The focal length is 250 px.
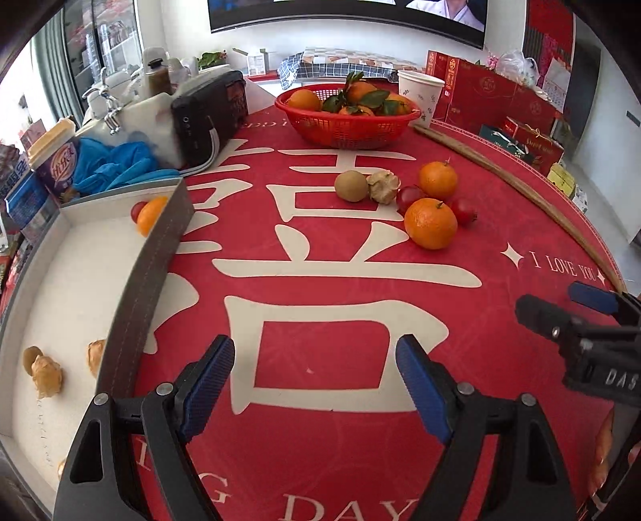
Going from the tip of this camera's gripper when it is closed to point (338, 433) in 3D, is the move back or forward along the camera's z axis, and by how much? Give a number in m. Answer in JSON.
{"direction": "back", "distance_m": 0.029}

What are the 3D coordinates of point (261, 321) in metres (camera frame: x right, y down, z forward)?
(-0.031, 0.027, 0.137)

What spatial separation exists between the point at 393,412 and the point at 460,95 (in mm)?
1465

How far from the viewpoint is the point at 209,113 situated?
0.669ft

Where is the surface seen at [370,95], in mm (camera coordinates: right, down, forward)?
(58, -185, 202)

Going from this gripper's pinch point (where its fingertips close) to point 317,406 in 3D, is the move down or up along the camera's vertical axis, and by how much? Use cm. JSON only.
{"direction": "down", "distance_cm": 3.1}

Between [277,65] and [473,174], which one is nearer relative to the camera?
[473,174]

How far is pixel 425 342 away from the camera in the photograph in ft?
0.414

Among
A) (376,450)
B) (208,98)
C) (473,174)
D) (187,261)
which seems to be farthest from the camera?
(473,174)

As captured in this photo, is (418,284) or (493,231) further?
(493,231)

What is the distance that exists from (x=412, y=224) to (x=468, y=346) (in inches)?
3.41

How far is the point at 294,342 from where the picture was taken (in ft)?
0.425

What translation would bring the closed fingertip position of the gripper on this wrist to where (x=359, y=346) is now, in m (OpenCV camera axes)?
(0.024, 0.005, -0.003)

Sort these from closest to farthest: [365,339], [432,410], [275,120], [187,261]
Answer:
[432,410]
[365,339]
[187,261]
[275,120]

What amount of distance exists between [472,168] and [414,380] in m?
0.277

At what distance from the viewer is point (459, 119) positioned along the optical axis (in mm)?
986

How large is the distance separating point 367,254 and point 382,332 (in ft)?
0.182

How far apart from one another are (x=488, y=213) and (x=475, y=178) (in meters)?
0.065

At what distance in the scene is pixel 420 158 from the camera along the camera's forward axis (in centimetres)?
24.3

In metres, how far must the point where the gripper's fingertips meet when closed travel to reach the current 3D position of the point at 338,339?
0.013

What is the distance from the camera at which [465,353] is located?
12.0 centimetres

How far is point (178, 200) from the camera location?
0.162 meters

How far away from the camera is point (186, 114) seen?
18.3cm

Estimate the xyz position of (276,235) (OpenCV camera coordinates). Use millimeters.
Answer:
(-27, -27, 174)

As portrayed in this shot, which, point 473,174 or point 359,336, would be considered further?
point 473,174

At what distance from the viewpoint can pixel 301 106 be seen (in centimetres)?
21.8

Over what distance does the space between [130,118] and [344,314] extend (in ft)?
0.958
